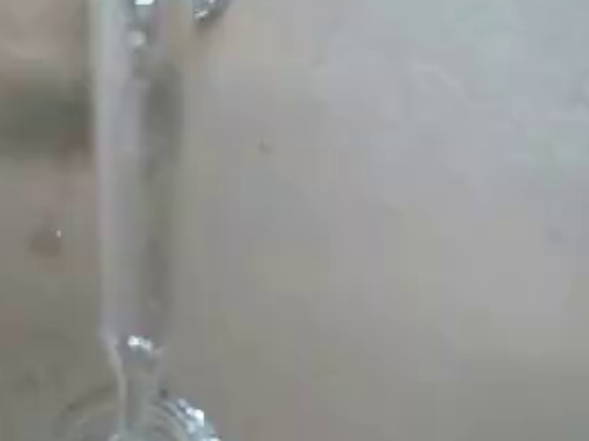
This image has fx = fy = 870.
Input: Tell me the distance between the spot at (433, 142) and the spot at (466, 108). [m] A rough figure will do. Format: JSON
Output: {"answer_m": 0.02}
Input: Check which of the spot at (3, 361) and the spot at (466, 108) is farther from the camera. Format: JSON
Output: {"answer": "spot at (466, 108)"}
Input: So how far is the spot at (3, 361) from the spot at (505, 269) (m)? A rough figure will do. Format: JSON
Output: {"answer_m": 0.18}
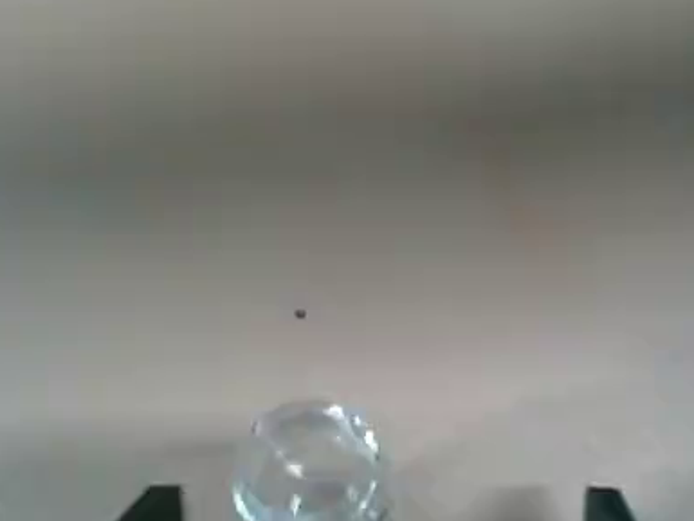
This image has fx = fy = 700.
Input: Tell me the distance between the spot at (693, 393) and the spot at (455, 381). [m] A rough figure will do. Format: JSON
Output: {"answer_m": 0.06}
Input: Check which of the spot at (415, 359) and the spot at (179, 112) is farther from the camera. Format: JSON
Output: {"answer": "spot at (179, 112)"}
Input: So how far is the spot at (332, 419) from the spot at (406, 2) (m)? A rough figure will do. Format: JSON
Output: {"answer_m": 0.19}
